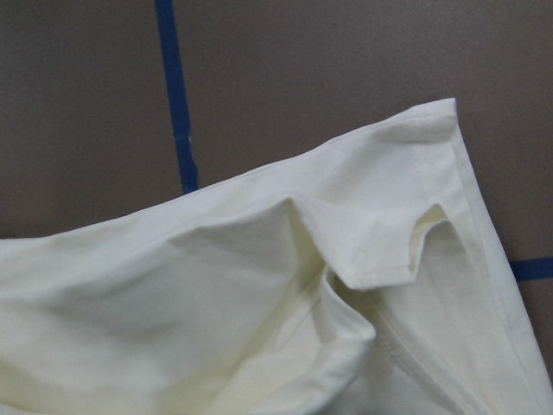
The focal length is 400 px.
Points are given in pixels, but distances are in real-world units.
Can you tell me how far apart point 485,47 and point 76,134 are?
0.223 metres

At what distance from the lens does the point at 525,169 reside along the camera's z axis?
0.192m

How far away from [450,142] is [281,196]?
86 millimetres

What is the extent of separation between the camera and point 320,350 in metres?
0.193

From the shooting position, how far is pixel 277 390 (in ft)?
0.639

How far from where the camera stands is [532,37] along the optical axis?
0.644ft

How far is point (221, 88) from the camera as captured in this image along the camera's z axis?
0.217 m

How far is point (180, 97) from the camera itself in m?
0.220

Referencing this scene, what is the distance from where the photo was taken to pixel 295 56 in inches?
8.36

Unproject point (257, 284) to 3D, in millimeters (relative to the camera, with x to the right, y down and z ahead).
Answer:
(-10, 40, 202)

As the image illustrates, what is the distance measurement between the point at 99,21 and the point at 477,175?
0.221m

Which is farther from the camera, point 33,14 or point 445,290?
point 33,14

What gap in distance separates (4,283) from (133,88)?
0.408 ft

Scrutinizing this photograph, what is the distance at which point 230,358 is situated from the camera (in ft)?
0.672

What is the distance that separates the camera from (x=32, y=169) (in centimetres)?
22.8

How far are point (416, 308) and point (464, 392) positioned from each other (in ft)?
0.140

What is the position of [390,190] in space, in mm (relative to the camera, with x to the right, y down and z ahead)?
(56, -8, 196)

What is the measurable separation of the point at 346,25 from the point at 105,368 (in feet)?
0.708

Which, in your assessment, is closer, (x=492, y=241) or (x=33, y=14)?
(x=492, y=241)

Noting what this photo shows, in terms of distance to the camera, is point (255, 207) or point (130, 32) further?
point (130, 32)

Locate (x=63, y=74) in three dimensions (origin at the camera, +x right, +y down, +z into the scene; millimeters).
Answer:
(-123, -76, 229)
